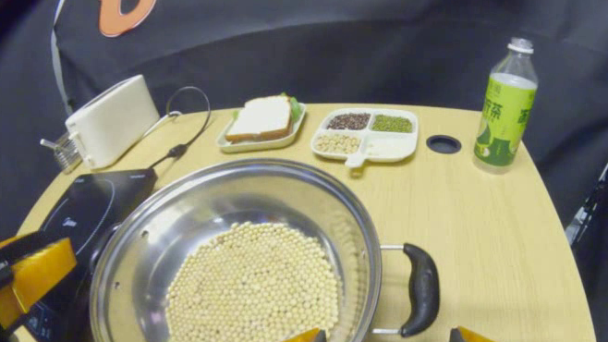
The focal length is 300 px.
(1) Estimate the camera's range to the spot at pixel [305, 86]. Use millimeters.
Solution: 728
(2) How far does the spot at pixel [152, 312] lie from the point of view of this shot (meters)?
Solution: 0.261
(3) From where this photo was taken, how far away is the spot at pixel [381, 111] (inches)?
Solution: 20.5
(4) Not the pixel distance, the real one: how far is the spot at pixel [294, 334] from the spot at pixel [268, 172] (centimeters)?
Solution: 18.6
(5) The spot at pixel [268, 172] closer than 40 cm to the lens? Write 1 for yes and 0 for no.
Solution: 1
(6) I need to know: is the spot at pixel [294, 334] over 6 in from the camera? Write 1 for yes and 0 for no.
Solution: 1
